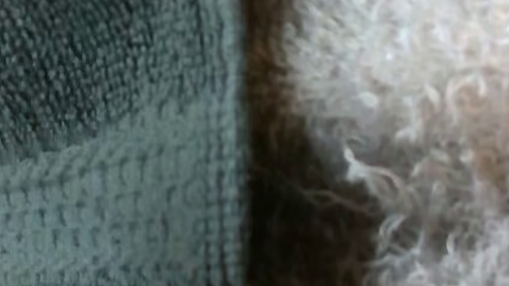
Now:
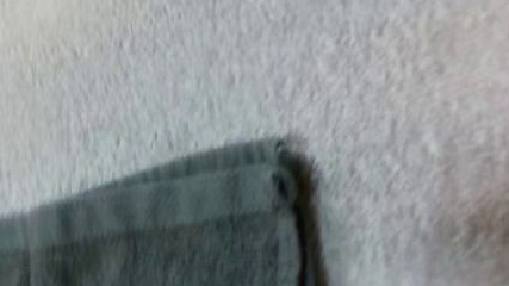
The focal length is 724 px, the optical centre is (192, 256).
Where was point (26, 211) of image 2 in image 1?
out of view
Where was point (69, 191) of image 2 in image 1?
out of view
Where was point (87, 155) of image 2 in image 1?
out of view
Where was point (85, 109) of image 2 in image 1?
out of view
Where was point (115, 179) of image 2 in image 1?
out of view
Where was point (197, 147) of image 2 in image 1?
out of view
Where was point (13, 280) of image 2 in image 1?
out of view
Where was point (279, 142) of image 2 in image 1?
out of view
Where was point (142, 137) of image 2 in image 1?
out of view
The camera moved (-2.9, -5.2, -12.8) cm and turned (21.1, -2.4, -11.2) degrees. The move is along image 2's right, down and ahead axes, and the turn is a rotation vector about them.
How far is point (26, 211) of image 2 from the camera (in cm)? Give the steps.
Same point in image 1: out of view, so can't triangulate
Depth: about 34.4 cm
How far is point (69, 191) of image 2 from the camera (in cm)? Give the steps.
Same point in image 1: out of view, so can't triangulate
Depth: about 32.9 cm
